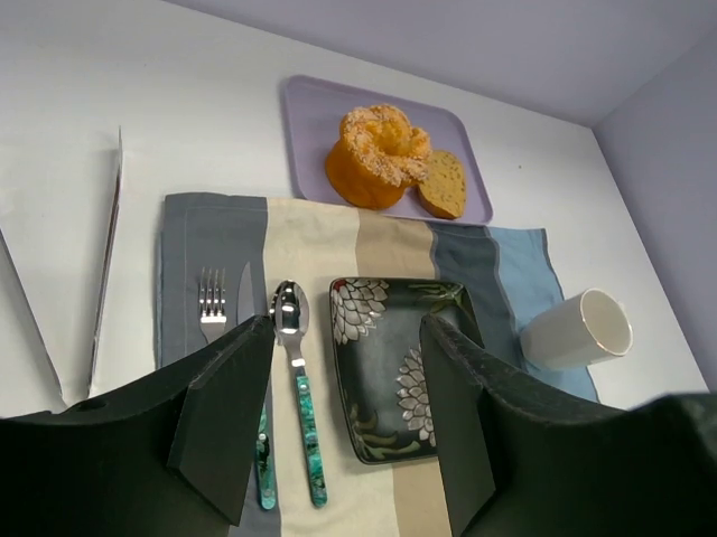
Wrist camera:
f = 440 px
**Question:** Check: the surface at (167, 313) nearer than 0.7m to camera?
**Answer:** Yes

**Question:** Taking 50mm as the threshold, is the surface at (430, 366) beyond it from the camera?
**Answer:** Yes

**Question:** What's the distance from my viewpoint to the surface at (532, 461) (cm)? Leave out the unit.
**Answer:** 5.3

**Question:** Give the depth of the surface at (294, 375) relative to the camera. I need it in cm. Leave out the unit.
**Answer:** 42.1

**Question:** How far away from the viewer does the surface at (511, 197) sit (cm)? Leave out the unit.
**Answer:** 70.5

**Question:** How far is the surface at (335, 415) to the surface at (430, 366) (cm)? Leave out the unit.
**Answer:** 31.4

